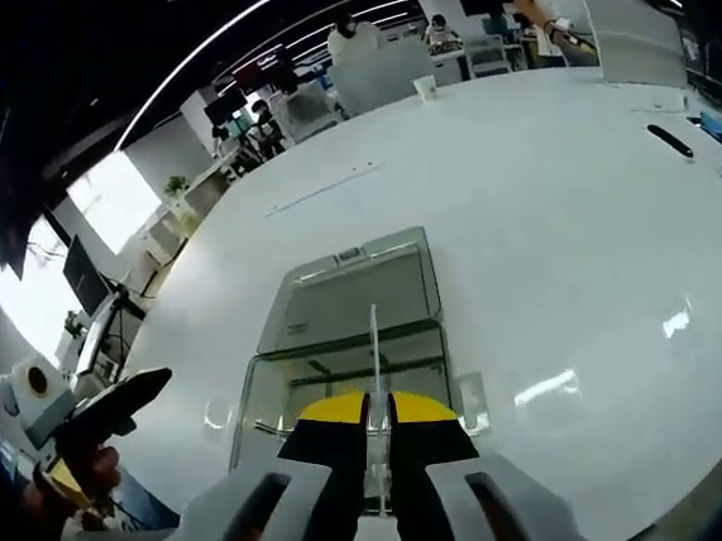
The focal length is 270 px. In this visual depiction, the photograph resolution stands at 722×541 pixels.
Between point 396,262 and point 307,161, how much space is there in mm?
613

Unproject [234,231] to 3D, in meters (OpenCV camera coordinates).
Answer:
(-0.316, -0.096, 0.607)

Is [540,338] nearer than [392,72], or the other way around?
[540,338]

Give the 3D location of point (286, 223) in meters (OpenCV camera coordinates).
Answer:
(-0.141, -0.090, 0.485)

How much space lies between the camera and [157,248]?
3.57 meters

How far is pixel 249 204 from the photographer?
0.71m

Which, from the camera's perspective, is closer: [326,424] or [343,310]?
[326,424]

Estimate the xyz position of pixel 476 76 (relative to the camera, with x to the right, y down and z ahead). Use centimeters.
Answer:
(111.4, -192.3, 192.6)

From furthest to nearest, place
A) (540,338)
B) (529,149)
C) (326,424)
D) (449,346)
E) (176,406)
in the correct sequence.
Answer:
(529,149)
(176,406)
(449,346)
(540,338)
(326,424)

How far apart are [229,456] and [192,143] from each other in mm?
6837

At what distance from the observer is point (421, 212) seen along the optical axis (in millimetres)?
322

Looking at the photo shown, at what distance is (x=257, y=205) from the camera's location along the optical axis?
0.66m

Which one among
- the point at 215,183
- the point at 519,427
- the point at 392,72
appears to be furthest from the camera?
the point at 215,183

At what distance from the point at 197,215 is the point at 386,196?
3947mm

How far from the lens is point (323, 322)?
0.759ft

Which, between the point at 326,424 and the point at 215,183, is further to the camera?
the point at 215,183

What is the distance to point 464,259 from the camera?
0.24 meters

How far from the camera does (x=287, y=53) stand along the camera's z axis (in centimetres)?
205.9

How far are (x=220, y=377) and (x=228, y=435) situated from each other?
0.276ft

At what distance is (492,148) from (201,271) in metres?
0.65

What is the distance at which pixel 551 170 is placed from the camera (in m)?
0.27

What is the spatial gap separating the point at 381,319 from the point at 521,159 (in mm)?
307

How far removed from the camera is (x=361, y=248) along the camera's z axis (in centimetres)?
27.8
